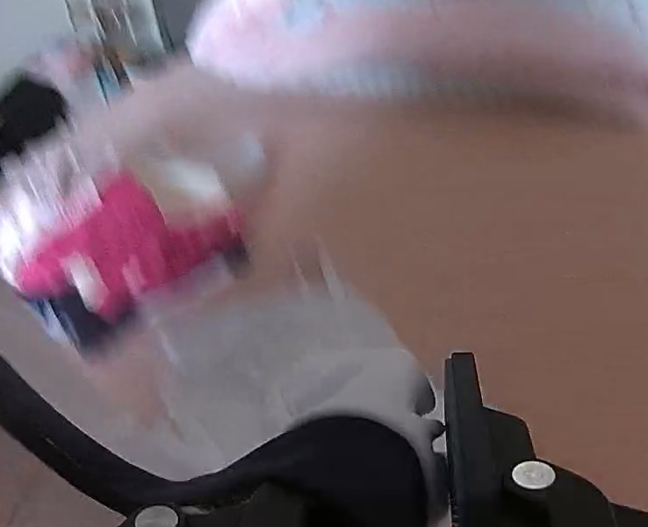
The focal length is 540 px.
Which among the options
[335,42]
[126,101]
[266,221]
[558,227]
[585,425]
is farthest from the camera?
[126,101]

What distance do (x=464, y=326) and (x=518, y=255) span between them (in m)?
0.115

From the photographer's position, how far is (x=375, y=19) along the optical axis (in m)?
0.825

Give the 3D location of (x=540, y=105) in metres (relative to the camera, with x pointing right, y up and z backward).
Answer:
(0.348, 0.258, -0.806)

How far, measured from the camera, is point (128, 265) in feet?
1.910

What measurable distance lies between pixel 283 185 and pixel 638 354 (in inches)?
20.53

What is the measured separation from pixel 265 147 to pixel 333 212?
0.258m

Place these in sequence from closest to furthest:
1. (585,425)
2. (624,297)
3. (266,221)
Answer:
1. (585,425)
2. (624,297)
3. (266,221)

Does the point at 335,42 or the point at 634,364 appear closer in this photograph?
the point at 634,364

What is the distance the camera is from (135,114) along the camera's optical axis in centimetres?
116.3

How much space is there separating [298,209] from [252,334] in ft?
0.737

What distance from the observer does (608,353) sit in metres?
0.409

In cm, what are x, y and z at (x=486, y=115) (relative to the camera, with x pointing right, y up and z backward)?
(25.8, 23.8, -81.9)

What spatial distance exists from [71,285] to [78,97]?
1.997 meters

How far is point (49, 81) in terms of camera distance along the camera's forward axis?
207.2cm

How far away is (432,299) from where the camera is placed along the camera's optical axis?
51.6 centimetres

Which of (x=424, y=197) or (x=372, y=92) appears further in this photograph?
(x=372, y=92)

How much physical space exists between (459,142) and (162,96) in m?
0.788

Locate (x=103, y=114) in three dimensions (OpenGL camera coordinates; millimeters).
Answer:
(-560, 350, -1230)

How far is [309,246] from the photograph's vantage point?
24.83 inches

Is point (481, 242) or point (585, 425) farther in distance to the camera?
point (481, 242)

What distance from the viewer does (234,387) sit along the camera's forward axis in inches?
18.86

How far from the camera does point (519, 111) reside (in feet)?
2.633
